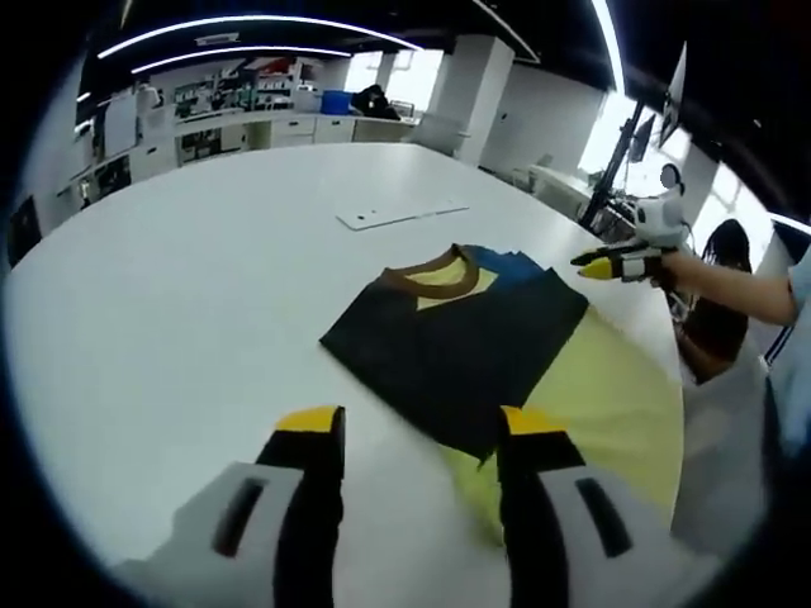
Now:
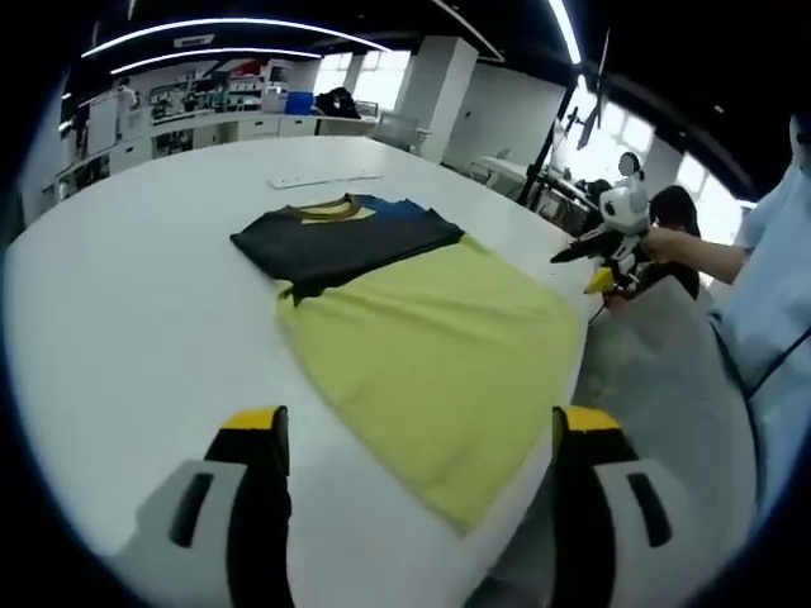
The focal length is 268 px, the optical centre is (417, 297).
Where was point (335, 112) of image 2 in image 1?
[373, 112]
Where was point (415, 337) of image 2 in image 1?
hidden
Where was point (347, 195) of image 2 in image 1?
[456, 247]
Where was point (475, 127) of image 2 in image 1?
[513, 130]
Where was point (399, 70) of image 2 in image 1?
[432, 69]
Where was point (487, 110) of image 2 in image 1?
[524, 113]
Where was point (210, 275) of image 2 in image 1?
hidden
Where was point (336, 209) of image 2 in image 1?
[449, 275]
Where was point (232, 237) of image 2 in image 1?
[322, 340]
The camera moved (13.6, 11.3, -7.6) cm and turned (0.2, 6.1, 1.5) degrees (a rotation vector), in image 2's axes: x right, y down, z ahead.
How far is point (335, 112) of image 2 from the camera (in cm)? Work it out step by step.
In image 1: (373, 112)
Lens distortion: too large to triangulate
Depth by eye ≈ 225.3 cm
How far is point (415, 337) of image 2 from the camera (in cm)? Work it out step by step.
In image 1: hidden, so can't triangulate
Depth by eye ≈ 24.3 cm
